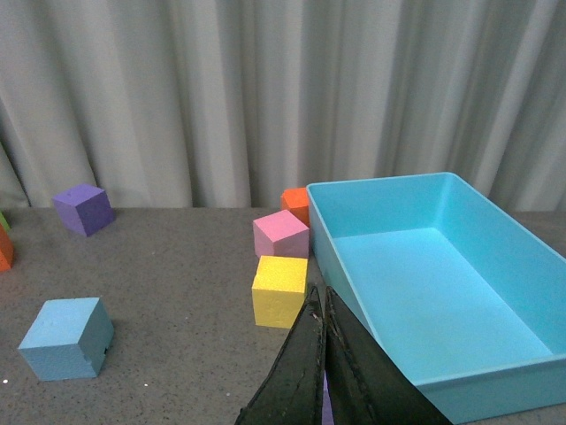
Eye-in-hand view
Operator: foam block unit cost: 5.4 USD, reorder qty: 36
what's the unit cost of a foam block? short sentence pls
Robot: A foam block costs 5.4 USD per unit.
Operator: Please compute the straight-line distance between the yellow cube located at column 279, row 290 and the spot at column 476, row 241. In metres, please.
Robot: 0.299 m.
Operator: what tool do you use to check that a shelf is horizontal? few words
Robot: A spirit level
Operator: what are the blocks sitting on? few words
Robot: A dark grey-brown speckled surface
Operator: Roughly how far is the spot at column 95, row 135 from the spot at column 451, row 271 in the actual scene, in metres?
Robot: 0.607 m.
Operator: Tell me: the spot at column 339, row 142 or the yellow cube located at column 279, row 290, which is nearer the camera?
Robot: The yellow cube located at column 279, row 290.
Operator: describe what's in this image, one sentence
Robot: A black pointed gripper reaches toward a light blue open bin, with several colored blocks scattered nearby and a grey curtain behind.
